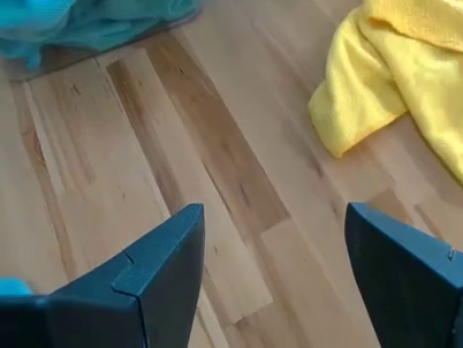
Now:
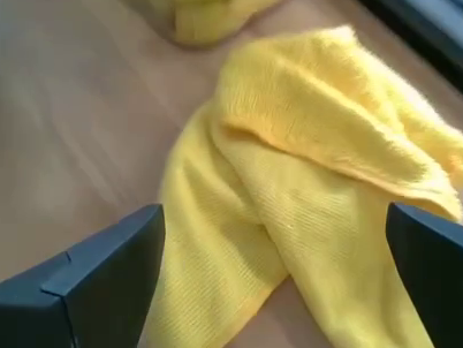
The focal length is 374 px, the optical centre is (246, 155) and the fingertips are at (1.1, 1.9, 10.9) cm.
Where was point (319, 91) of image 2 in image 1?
out of view
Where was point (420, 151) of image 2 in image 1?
out of view
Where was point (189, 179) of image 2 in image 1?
[347, 50]
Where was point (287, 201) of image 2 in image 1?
[409, 65]
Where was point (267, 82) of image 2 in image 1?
out of view
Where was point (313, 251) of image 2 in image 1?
[426, 94]
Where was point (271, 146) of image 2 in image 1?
[400, 33]
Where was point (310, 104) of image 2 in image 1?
[430, 6]
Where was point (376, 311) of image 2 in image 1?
out of view
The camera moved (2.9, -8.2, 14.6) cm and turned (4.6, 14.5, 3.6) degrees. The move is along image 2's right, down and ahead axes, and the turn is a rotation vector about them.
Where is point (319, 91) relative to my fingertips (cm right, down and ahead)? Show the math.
Same point in image 1: out of view, so can't triangulate
Estimated depth ≈ 22.8 cm
Right of the camera = (x − centre x) × depth ÷ focal length = (319 − 246) × 22.8 ÷ 374 = 4.5 cm
Down from the camera = (y − centre y) × depth ÷ focal length = (91 − 155) × 22.8 ÷ 374 = -3.9 cm
From the fingertips = (right, down, depth) − fingertips = (4.5, -3.9, 22.8) − (1.1, 1.9, 10.9) = (3.4, -5.8, 11.9) cm
Between the fingers? no
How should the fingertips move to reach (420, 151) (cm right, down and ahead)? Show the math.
Same point in image 1: out of view, so can't triangulate
Estimated depth ≈ 20.8 cm
Right of the camera = (x − centre x) × depth ÷ focal length = (420 − 246) × 20.8 ÷ 374 = 9.7 cm
Down from the camera = (y − centre y) × depth ÷ focal length = (151 − 155) × 20.8 ÷ 374 = -0.2 cm
From the fingertips = (right, down, depth) − fingertips = (9.7, -0.2, 20.8) − (1.1, 1.9, 10.9) = (8.6, -2.1, 9.9) cm
Between the fingers? no
